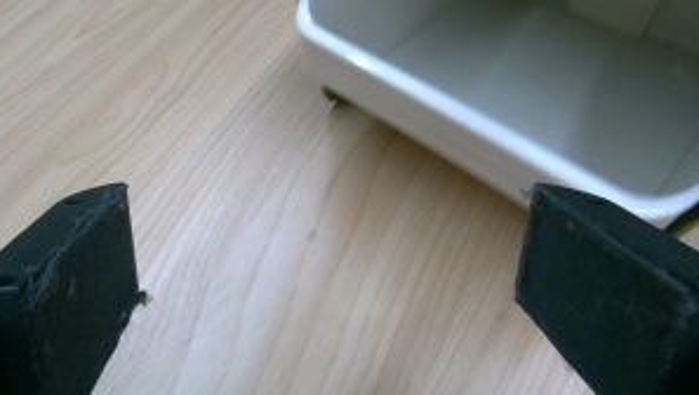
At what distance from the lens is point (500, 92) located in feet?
0.832

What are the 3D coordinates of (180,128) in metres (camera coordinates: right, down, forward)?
(-0.082, -0.034, 0.241)

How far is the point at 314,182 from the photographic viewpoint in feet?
0.737

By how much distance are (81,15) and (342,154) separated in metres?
0.187

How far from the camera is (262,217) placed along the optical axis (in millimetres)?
213

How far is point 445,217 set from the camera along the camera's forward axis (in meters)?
0.216

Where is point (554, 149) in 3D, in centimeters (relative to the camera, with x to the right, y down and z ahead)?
(8.8, -2.1, 23.5)

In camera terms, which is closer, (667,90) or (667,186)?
(667,186)

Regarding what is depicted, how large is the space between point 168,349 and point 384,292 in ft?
0.273

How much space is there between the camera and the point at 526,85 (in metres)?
0.256

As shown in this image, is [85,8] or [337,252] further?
[85,8]

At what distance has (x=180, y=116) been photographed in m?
0.245

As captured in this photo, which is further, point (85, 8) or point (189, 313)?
point (85, 8)

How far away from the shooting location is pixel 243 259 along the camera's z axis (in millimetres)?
201

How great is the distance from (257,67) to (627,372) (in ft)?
0.749

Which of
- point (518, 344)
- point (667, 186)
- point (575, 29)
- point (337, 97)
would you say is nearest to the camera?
point (518, 344)

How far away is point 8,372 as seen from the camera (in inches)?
2.49

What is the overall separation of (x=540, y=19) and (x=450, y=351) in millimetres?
190

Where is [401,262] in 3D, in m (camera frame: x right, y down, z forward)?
(0.020, 0.026, 0.203)

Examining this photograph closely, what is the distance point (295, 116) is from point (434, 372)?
0.438ft

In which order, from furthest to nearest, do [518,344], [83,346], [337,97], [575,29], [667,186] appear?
1. [575,29]
2. [337,97]
3. [667,186]
4. [518,344]
5. [83,346]

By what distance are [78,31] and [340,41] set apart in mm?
181

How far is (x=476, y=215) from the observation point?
21.8cm
